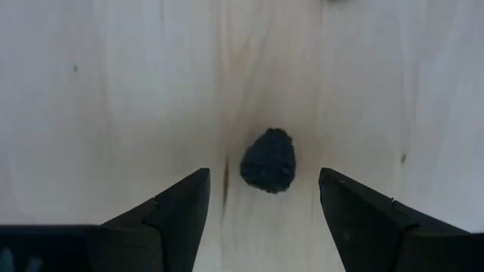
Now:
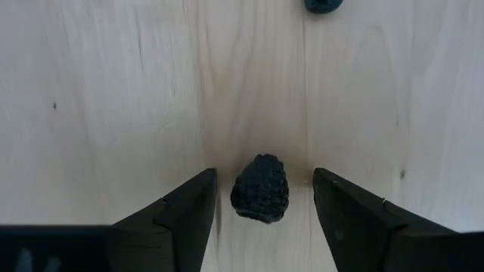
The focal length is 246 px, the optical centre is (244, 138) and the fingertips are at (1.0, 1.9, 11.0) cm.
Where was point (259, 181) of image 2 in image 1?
[267, 153]
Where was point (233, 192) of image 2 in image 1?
[243, 161]
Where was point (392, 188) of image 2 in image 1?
[393, 171]
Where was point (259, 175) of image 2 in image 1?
[268, 148]
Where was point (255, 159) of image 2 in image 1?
[266, 132]
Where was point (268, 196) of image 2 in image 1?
[277, 165]
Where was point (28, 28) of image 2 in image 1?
out of view
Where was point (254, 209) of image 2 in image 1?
[262, 177]
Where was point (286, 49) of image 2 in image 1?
[302, 30]
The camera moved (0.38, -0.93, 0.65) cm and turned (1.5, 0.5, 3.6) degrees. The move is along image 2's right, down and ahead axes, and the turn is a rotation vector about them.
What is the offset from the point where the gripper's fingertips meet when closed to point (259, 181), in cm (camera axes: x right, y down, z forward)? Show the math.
In image 1: (267, 153)
Lens distortion: small
Without the rotation = (267, 153) rotated by (-1.5, -0.5, -3.6) degrees = (266, 158)
Parallax in y = 158 - 181 = -23 px
Pixels from centre = 158 - 138 = 20 px
Depth = (focal length * move down - pixels from centre * move ahead) / parallax = (246 * (-0.93) - 20 * 0.65) / (-23) = (-228.78 - 13) / (-23) = -241.78 / (-23) = 10.5 cm
Right of the camera = (x - centre x) * depth / focal length = (259 - 244) * 10.5 / 246 = 0.6 cm
Down from the camera = (y - centre y) * depth / focal length = (181 - 138) * 10.5 / 246 = 1.8 cm
Offset = (right, down, depth) - fingertips = (0.6, 1.8, 10.5) - (1.0, 1.9, 11.0) = (-0.4, -0.1, -0.5) cm
Between the fingers? yes
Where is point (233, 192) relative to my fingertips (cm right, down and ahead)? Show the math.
In image 1: (243, 161)
Lens distortion: small
Without the rotation = (243, 161) rotated by (-1.5, -0.5, -3.6) degrees = (243, 168)
Parallax in y = 168 - 192 = -24 px
Pixels from centre = 168 - 138 = 30 px
Depth = (focal length * move down - pixels from centre * move ahead) / parallax = (246 * (-0.93) - 30 * 0.65) / (-24) = (-228.78 - 19.5) / (-24) = -248.28 / (-24) = 10.3 cm
Right of the camera = (x - centre x) * depth / focal length = (233 - 244) * 10.3 / 246 = -0.5 cm
Down from the camera = (y - centre y) * depth / focal length = (192 - 138) * 10.3 / 246 = 2.3 cm
Offset = (right, down, depth) - fingertips = (-0.5, 2.3, 10.3) - (1.0, 1.9, 11.0) = (-1.5, 0.4, -0.7) cm
Between the fingers? yes
